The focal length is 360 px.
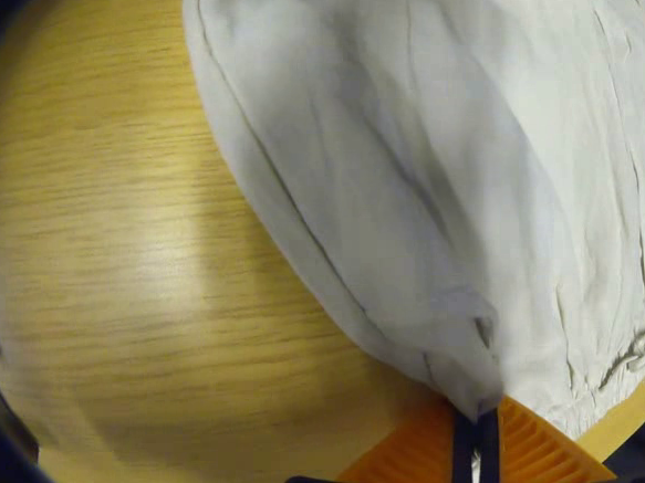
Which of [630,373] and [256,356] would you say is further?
[630,373]

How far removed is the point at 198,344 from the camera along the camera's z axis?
112mm

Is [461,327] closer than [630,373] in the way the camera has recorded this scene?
Yes

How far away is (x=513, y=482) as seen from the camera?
66 mm

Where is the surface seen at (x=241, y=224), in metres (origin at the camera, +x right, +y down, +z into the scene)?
(-0.027, -0.006, 0.115)

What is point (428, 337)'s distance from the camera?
0.387 ft

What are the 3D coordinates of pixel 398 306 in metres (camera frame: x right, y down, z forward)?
(0.025, 0.025, 0.118)

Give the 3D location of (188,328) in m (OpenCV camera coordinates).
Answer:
(-0.048, 0.031, 0.111)

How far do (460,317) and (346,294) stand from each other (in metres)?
0.043

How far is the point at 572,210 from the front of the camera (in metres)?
0.145

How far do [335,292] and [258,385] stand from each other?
4.8 centimetres

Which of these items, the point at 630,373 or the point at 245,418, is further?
the point at 630,373

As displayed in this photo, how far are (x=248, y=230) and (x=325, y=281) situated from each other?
0.032 meters

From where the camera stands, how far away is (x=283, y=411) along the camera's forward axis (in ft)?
0.388

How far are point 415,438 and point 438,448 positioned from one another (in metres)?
0.010

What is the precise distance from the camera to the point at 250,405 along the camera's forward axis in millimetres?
116

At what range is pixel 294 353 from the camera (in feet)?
0.393

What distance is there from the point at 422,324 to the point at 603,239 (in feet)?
0.419

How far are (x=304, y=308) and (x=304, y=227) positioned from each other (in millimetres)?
31

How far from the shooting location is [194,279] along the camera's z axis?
11.2 cm

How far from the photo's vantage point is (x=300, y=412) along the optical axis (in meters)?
0.120
